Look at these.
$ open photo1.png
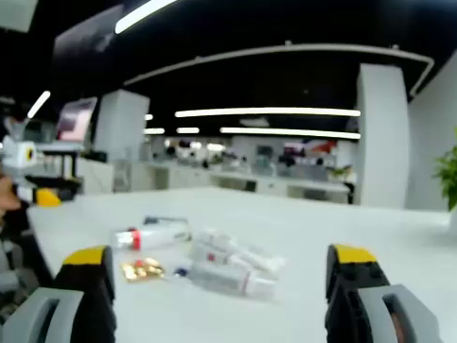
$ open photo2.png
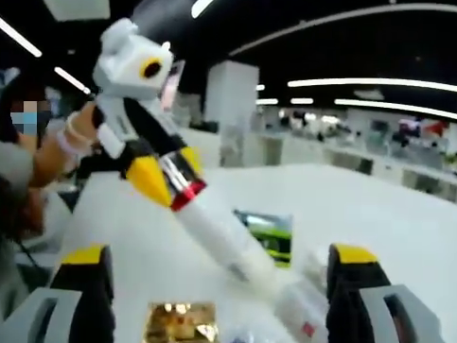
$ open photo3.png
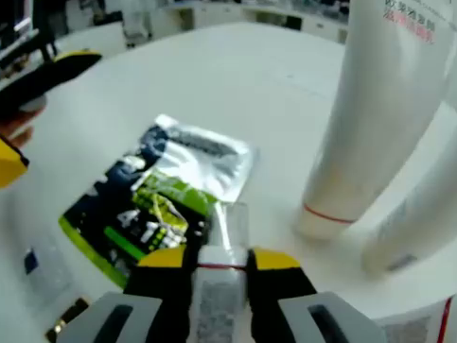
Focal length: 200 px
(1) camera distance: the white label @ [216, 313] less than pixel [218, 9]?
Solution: Yes
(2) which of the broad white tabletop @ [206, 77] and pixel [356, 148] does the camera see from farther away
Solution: The broad white tabletop @ [206, 77]
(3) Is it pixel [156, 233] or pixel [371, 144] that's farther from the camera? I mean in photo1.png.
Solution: Pixel [371, 144]
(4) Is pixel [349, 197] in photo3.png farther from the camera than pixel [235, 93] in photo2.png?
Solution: No
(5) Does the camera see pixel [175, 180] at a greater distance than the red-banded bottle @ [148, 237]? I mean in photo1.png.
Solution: Yes
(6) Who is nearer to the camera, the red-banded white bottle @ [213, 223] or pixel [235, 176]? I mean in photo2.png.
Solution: The red-banded white bottle @ [213, 223]
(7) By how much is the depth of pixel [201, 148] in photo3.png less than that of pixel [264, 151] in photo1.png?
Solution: 5.08 m
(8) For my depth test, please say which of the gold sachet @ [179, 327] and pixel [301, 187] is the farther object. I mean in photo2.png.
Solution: Pixel [301, 187]
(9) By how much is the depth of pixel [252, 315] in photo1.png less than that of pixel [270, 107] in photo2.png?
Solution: 4.98 m
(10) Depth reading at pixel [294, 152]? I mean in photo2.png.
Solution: 3.04 m
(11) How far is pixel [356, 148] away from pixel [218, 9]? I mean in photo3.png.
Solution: 2.93 m
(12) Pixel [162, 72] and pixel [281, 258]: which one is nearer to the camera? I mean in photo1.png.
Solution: Pixel [281, 258]
